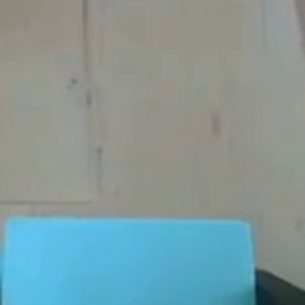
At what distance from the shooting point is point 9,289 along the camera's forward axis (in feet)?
0.31

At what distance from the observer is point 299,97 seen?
134 millimetres

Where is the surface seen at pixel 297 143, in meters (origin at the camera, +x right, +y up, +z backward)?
(0.027, 0.002, -0.130)

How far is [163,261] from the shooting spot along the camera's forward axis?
0.10 m

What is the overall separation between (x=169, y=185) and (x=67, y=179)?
19 mm

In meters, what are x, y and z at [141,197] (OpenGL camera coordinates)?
(-0.002, -0.008, -0.120)

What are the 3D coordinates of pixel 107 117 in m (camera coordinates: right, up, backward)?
(-0.009, 0.007, -0.125)

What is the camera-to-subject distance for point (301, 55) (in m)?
0.14

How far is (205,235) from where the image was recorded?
10.0 centimetres

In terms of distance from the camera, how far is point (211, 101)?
130mm

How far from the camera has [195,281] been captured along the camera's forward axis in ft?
0.32

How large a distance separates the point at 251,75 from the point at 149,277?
0.176 ft

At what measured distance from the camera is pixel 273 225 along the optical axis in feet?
0.40

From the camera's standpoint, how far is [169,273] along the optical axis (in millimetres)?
98

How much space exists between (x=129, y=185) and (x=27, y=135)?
21 millimetres
